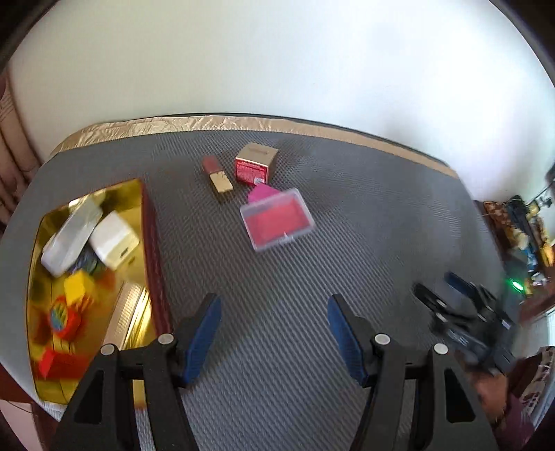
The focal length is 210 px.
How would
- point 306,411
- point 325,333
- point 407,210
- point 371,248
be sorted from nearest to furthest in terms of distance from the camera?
point 306,411 < point 325,333 < point 371,248 < point 407,210

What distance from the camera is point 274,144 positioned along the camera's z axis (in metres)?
0.342

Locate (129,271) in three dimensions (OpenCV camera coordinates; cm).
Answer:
(-16.2, 3.6, 19.6)

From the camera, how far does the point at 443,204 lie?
34.9cm

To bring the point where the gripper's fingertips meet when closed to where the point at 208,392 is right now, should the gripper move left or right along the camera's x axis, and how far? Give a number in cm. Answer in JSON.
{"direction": "left", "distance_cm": 6.0}

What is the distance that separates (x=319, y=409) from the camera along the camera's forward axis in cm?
15.3

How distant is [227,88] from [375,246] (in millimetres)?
379

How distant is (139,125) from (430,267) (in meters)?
0.601

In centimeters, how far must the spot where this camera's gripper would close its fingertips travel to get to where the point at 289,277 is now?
9.4

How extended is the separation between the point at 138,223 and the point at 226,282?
13.8 centimetres

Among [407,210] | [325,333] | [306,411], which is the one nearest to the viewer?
[306,411]

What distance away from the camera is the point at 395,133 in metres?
0.353

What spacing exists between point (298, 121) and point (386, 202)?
0.227m

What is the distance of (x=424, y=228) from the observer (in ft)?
0.985

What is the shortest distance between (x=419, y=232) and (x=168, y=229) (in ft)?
1.201

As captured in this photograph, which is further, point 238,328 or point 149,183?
point 149,183

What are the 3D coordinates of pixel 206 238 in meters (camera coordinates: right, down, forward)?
(-0.077, 0.000, 0.232)

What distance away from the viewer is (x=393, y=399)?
0.043m

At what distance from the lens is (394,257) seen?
258 millimetres

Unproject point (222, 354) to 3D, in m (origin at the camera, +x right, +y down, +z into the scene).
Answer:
(-0.048, 0.106, 0.172)

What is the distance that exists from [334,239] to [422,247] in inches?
6.22

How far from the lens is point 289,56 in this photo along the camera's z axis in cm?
26.9

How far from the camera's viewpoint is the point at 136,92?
0.320 meters

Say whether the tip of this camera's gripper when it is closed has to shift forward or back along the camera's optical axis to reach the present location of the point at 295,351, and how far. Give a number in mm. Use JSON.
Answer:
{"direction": "forward", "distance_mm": 53}

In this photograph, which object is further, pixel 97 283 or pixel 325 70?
pixel 325 70

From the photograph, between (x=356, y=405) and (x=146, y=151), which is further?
(x=146, y=151)

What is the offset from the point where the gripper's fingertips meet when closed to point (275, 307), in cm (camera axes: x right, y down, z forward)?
(0.0, 3.3, 7.4)
